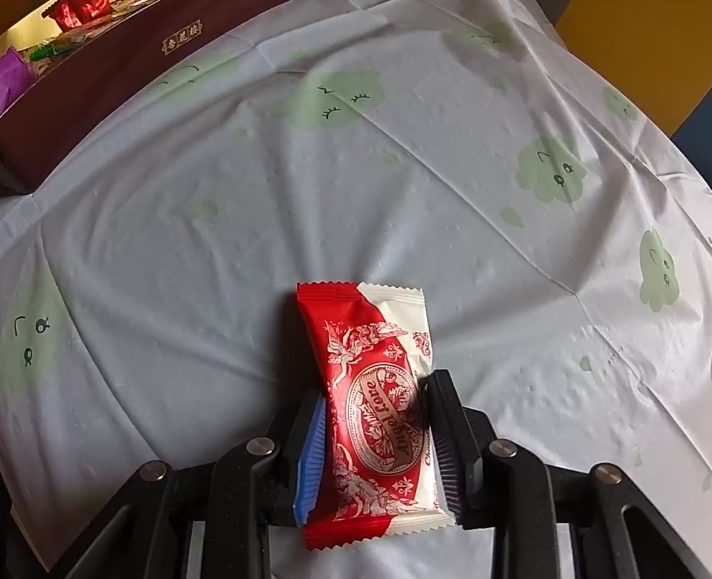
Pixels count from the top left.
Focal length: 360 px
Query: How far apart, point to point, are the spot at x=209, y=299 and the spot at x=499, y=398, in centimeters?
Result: 12.7 cm.
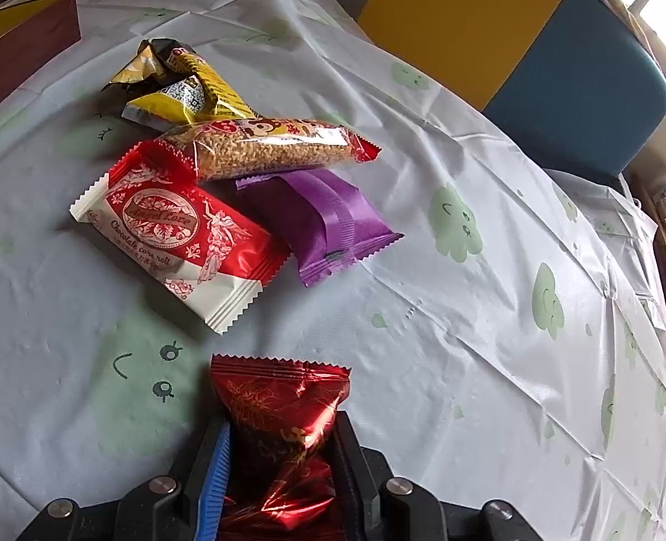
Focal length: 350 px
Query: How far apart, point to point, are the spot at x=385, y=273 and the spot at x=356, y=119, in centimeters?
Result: 12.3 cm.
